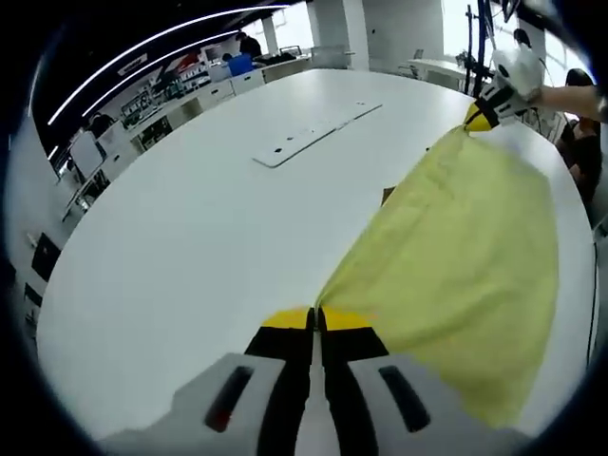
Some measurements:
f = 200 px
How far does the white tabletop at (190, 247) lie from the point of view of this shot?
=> approx. 18.2 cm
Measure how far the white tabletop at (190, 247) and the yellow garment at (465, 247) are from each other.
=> approx. 26.2 cm
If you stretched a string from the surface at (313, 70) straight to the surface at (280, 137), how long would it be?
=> approx. 80.5 cm
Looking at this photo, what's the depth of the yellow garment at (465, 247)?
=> approx. 12.9 cm
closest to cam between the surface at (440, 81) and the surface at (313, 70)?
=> the surface at (313, 70)
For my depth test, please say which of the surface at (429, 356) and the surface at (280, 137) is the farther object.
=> the surface at (280, 137)
